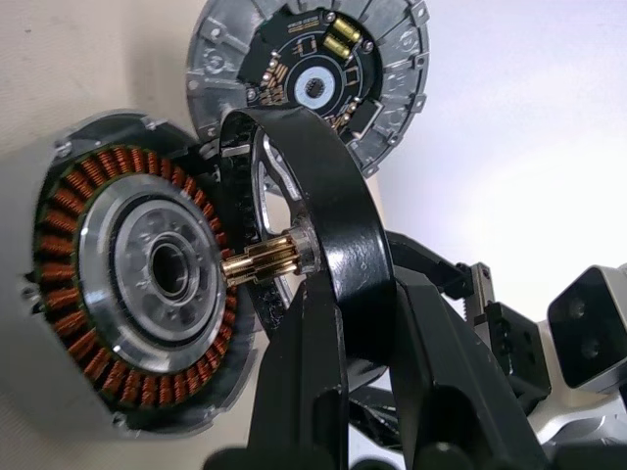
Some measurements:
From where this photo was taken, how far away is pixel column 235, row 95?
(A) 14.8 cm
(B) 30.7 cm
A
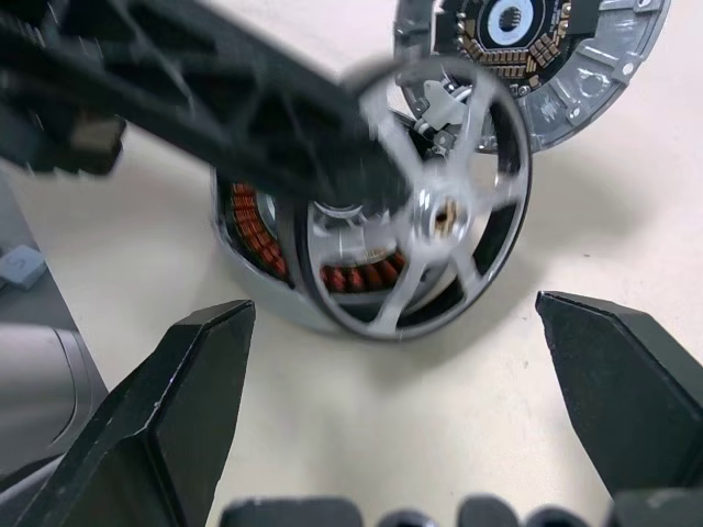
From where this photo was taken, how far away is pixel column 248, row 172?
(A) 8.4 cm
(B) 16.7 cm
A
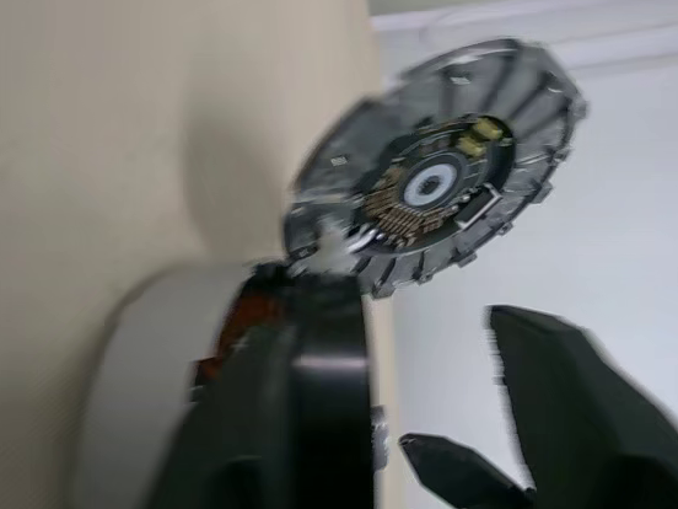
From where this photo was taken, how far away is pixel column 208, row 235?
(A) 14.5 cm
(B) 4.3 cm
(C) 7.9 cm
A
